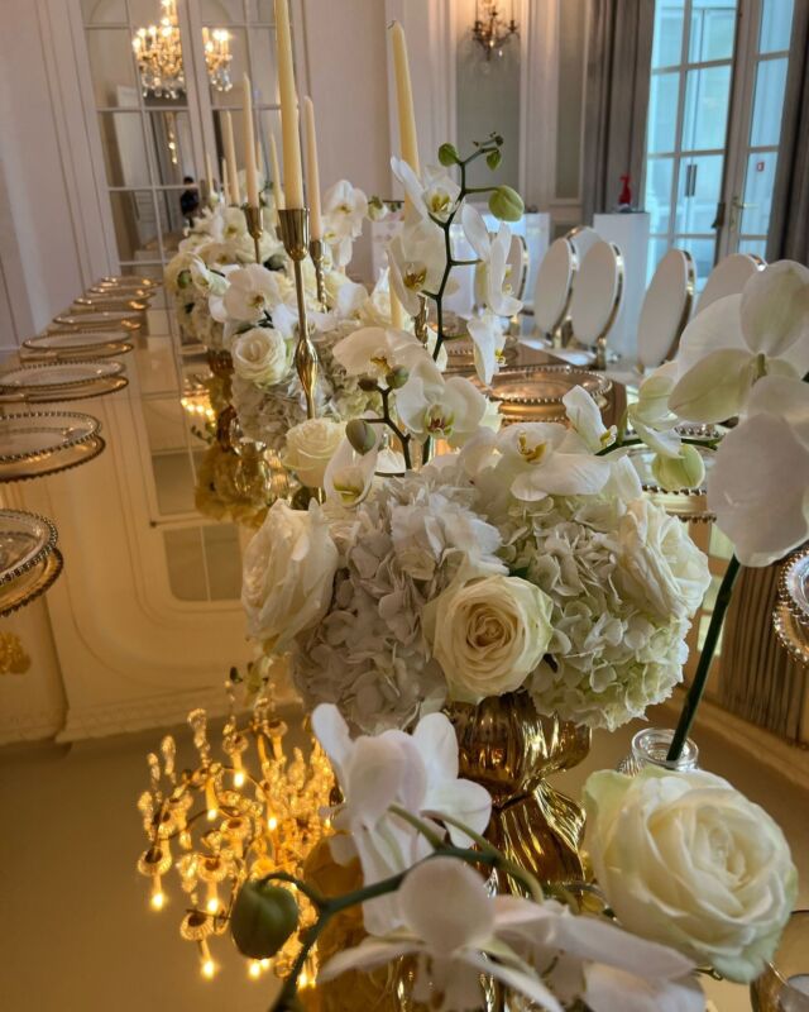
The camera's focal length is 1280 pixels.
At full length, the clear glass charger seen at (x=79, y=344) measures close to 32 centimeters.
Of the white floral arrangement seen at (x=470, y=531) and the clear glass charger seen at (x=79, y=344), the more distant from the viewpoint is the clear glass charger.
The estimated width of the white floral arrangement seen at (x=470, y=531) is 34 centimeters.
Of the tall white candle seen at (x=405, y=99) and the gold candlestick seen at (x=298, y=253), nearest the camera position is the tall white candle.
